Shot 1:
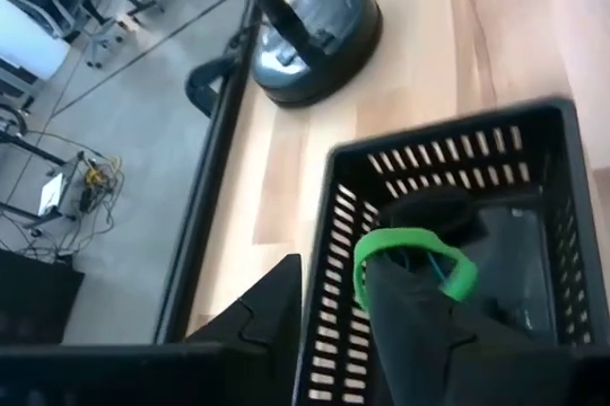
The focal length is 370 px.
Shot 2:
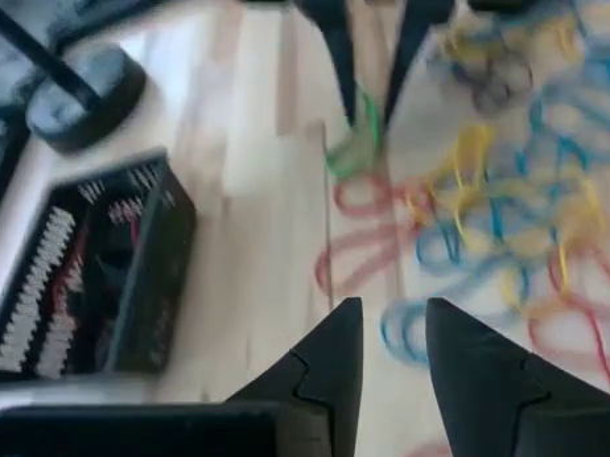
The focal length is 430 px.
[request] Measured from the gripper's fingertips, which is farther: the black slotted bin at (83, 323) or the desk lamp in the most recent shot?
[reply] desk lamp
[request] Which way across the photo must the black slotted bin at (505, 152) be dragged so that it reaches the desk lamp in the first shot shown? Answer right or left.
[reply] left
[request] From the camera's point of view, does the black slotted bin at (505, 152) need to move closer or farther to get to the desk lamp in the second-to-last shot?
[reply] farther
